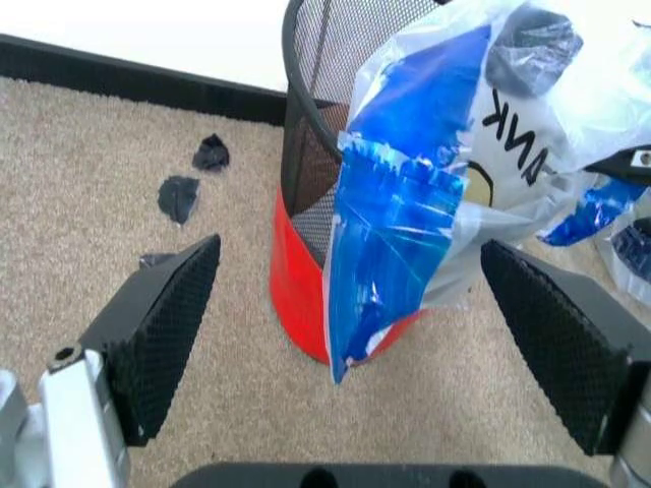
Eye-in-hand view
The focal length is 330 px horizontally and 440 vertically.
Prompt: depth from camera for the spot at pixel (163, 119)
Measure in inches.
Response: Around 19.9 inches.

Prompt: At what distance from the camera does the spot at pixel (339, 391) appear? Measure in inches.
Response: Around 15.9 inches.

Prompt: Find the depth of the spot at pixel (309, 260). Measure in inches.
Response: Around 11.7 inches.

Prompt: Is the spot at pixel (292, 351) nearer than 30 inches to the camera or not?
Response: Yes.

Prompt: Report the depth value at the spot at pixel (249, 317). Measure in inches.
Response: Around 16.2 inches.

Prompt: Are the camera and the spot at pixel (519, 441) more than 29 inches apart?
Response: No.

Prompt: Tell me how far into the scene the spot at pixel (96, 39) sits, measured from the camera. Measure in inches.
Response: Around 17.6 inches.

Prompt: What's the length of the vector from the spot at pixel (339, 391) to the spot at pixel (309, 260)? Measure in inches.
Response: Around 6.5 inches.

